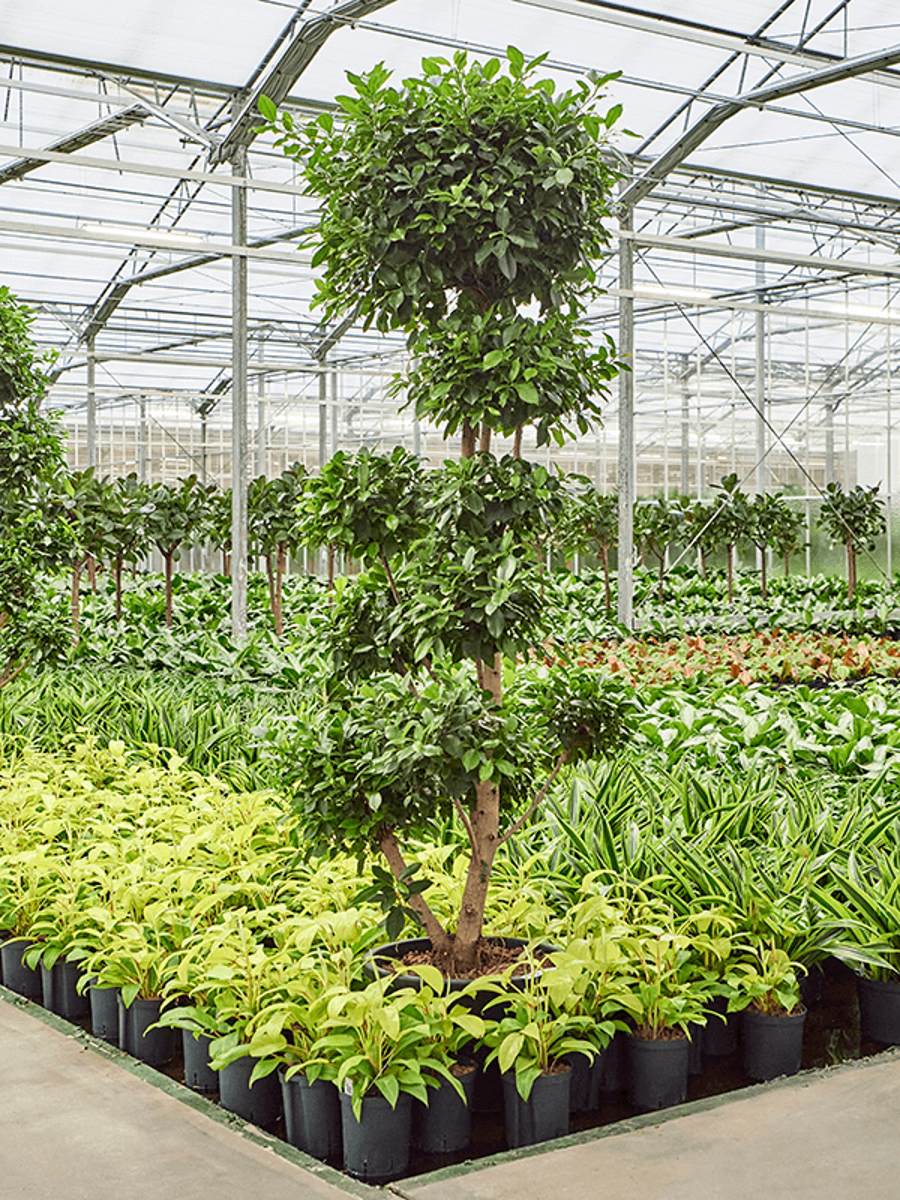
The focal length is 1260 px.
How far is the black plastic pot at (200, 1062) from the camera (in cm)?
307.6
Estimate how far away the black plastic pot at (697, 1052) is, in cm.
317.0
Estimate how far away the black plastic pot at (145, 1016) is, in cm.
325.2
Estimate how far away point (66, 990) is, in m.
3.609
